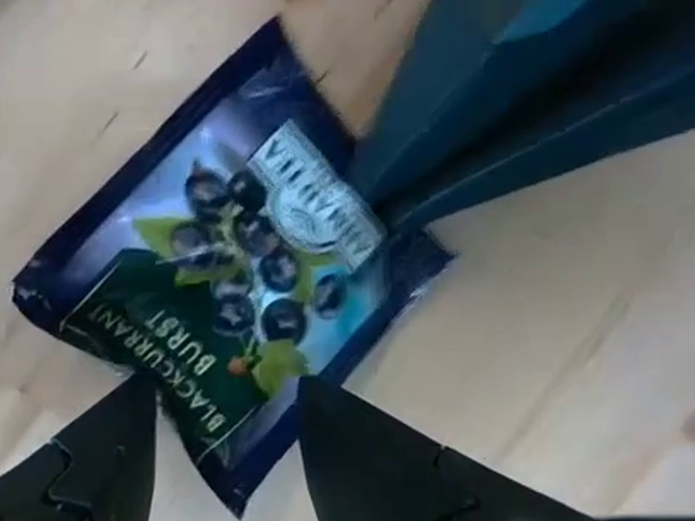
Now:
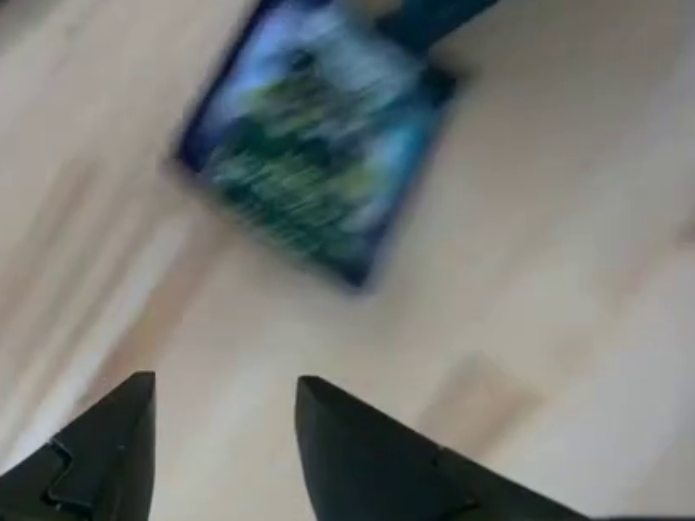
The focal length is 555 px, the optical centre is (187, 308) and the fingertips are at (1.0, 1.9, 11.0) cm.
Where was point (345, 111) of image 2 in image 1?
[290, 267]
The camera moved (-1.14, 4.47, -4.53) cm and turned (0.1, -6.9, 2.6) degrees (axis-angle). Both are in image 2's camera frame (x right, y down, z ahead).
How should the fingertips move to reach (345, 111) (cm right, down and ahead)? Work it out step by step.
Same point in image 1: (290, 267)
Lens distortion: small
Corrected for the turn = (290, 267) rotated by (-0.1, 6.9, -2.6) degrees = (359, 260)
Parallax in y = 260 - 111 = 149 px
Pixels from centre = 260 - 308 = -48 px
Depth = (focal length * move down - pixels from centre * move ahead) / parallax = (555 * 4.47 - (-48) * (-4.53)) / 149 = (2480.85 - 217.44) / 149 = 2263.41 / 149 = 15.2 cm
Right of the camera = (x - centre x) * depth / focal length = (345 - 187) * 15.2 / 555 = 4.3 cm
Down from the camera = (y - centre y) * depth / focal length = (111 - 308) * 15.2 / 555 = -5.4 cm
From the fingertips = (right, down, depth) - fingertips = (4.3, -5.4, 15.2) - (1.0, 1.9, 11.0) = (3.3, -7.3, 4.2) cm
Would the fingertips close on that exact spot? no
